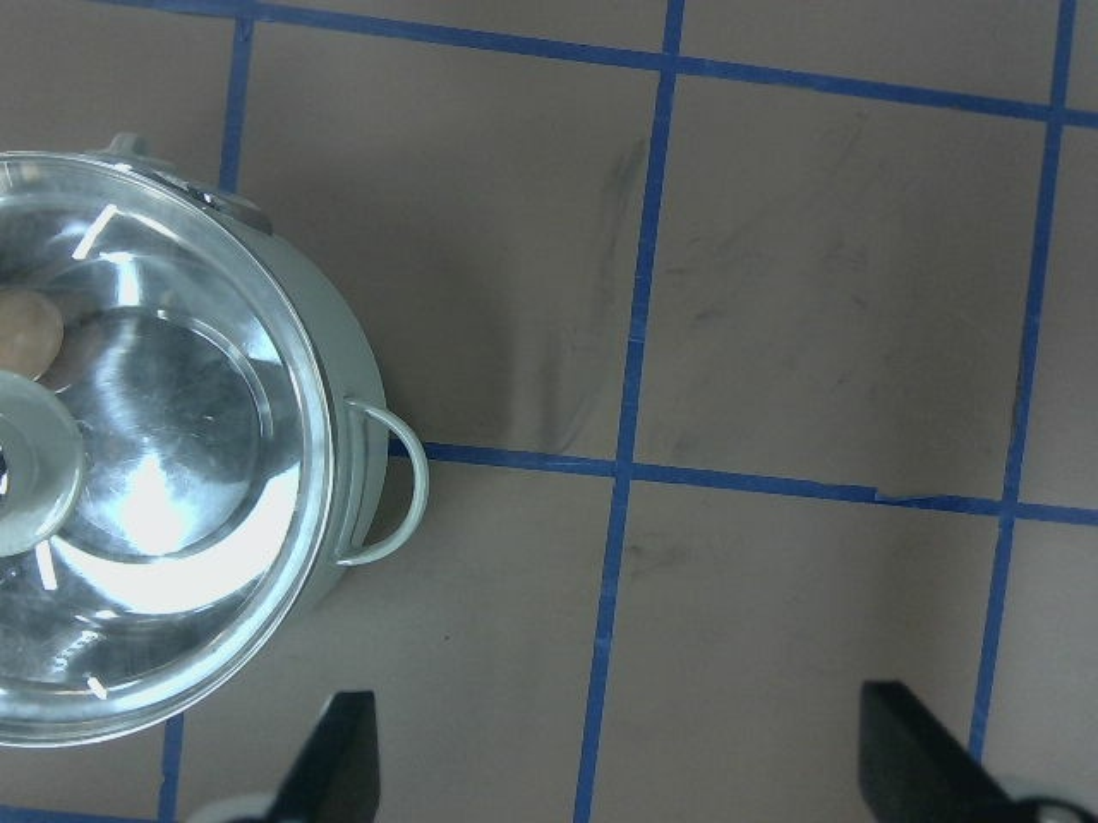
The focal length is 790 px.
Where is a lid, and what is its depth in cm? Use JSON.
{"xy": [165, 450], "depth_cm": 41.0}
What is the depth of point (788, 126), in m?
0.47
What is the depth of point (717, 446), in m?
0.47
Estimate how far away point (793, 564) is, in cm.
47.5
